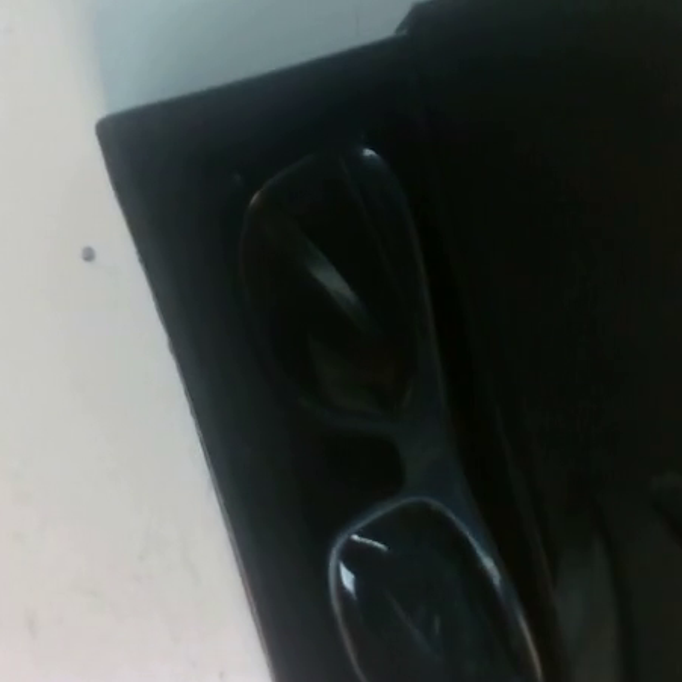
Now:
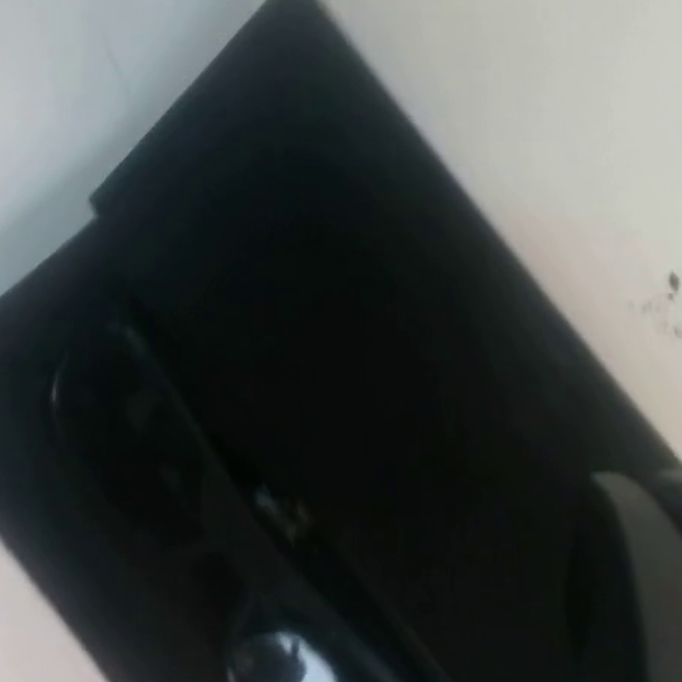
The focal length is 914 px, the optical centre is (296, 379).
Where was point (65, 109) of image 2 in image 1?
out of view
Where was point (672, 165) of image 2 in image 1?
out of view
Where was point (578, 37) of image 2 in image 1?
out of view
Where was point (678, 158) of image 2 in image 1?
out of view
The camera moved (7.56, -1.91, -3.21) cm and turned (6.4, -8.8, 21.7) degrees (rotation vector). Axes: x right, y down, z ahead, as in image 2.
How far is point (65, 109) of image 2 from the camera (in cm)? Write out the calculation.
In image 1: out of view, so can't triangulate
Depth ≈ 26.3 cm
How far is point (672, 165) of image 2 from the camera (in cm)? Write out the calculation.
In image 1: out of view, so can't triangulate
Depth ≈ 24.2 cm
